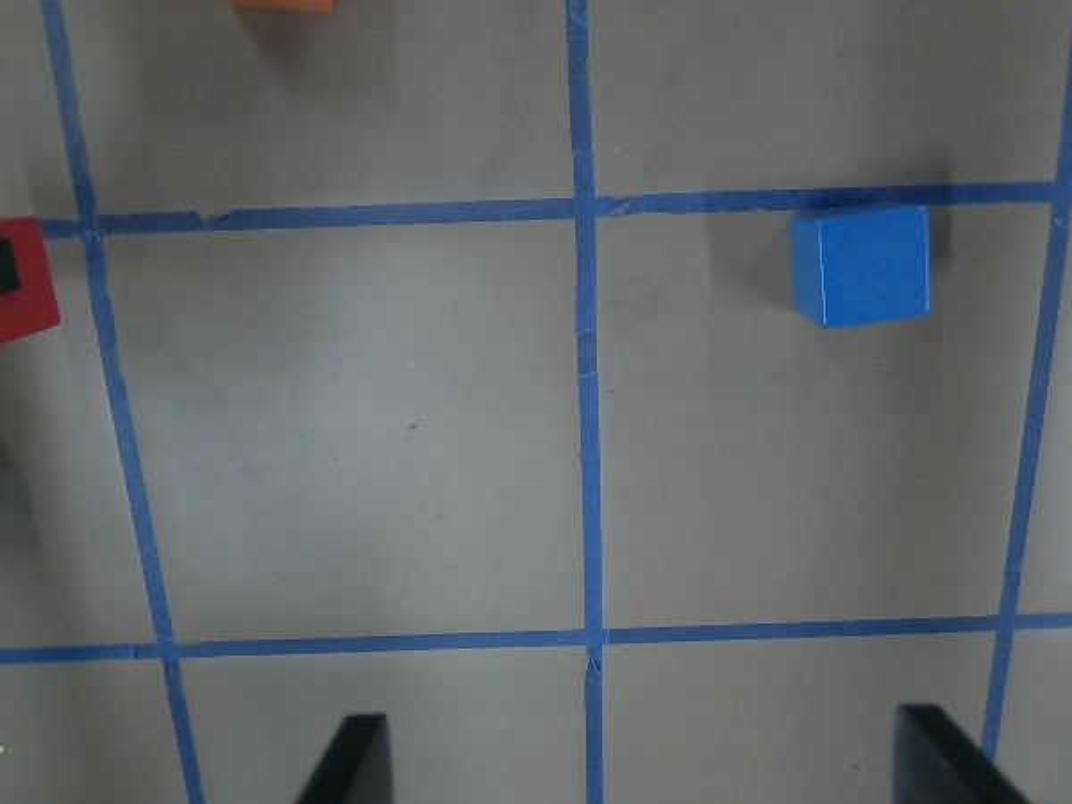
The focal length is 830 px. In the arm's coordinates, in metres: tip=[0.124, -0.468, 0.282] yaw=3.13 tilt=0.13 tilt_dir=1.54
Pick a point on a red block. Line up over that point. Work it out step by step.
Red block: pixel (29, 308)
Where the gripper would land: (600, 417)
Gap right in the image ≈ -0.251 m
Gap up in the image ≈ 0.068 m
Image right, in the arm's axes = (cos(yaw), sin(yaw)) = (cos(3.13), sin(3.13)) = (-1.000, 0.012)
Image up, in the arm's axes = (-sin(yaw), cos(yaw)) = (-0.012, -1.000)
Move = gap right * image right + gap up * image up = -0.251 * (-1.000, 0.012) + 0.068 * (-0.012, -1.000) = (0.250, -0.071) m
Goal = tip + move = (0.124, -0.468) + (0.250, -0.071) = (0.374, -0.539) m
Distance to move = sqrt(0.250^2 + (-0.071)^2) = 0.260 m
Lined up before moving (within 0.02 m)? 0.260 >= 0.02, so no
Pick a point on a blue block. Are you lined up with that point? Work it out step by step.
Blue block: pixel (860, 258)
Where the gripper would land: (600, 417)
Gap right in the image ≈ 0.116 m
Gap up in the image ≈ 0.082 m
Image right, in the arm's axes = (cos(yaw), sin(yaw)) = (cos(3.13), sin(3.13)) = (-1.000, 0.012)
Image up, in the arm's axes = (-sin(yaw), cos(yaw)) = (-0.012, -1.000)
Move = gap right * image right + gap up * image up = 0.116 * (-1.000, 0.012) + 0.082 * (-0.012, -1.000) = (-0.117, -0.081) m
Goal = tip + move = (0.124, -0.468) + (-0.117, -0.081) = (0.007, -0.549) m
Distance to move = sqrt((-0.117)^2 + (-0.081)^2) = 0.142 m
Lined up (within 0.02 m)? 0.142 >= 0.02, so no
